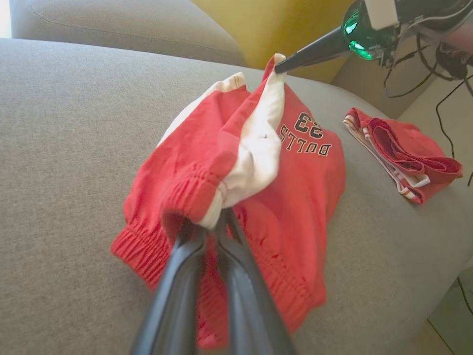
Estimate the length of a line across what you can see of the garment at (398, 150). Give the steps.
Actual span: about 17.8 cm
Edge pixels: (351, 109), (442, 189)
Apparent span = sqrt((442 - 351)^2 + (189 - 109)^2) = 121 px
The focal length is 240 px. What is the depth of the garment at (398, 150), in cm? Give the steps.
Distance = focal length * actual span / apparent span = 240 * 17.8 / 121 = 35.3 cm
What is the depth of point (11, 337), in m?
0.11
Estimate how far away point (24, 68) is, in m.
0.23
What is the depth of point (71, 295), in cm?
12.6
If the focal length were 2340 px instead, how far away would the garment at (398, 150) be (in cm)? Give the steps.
Distance = focal length * actual span / apparent span = 2340 * 17.8 / 121 = 344.2 cm
